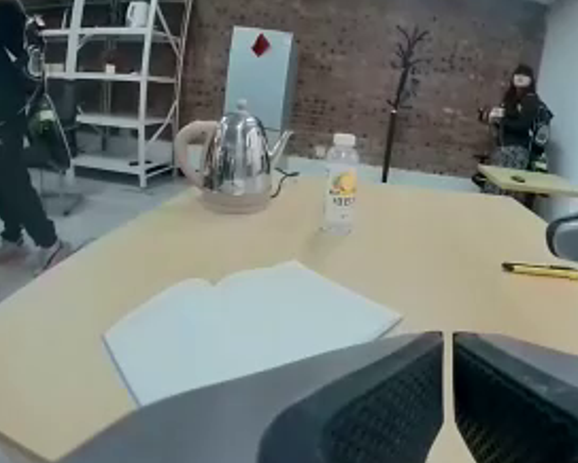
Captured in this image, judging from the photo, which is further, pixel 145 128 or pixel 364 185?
pixel 145 128

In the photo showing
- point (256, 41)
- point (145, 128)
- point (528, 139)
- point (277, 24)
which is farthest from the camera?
point (145, 128)

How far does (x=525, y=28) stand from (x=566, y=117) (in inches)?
47.67

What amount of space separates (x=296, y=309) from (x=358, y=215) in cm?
38.1

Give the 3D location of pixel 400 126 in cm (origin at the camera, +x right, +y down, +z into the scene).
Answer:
(110.0, -109.9, 309.3)

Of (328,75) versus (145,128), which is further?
(145,128)

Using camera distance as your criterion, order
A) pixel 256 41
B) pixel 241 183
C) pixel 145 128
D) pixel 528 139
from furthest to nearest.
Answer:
pixel 145 128, pixel 256 41, pixel 528 139, pixel 241 183

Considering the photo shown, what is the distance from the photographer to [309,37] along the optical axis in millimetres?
3030

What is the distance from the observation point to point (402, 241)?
0.618 meters

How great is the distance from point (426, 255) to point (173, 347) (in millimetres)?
426

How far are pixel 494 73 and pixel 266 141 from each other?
10.432ft

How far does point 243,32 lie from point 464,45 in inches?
86.23

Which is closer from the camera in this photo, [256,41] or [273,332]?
[273,332]

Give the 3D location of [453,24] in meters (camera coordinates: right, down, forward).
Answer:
(1.518, -2.160, 2.570)

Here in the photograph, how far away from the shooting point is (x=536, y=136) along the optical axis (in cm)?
195.6

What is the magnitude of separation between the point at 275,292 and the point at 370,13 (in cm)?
332.9

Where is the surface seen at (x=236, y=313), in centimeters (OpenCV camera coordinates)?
(-6.5, 9.9, 42.1)

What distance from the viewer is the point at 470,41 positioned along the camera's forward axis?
2.581 metres

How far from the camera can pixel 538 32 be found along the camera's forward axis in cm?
230.4

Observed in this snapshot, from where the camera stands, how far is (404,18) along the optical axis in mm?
2697

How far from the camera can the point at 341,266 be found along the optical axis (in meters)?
0.528

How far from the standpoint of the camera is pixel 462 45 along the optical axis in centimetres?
262.4

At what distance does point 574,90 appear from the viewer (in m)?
1.892
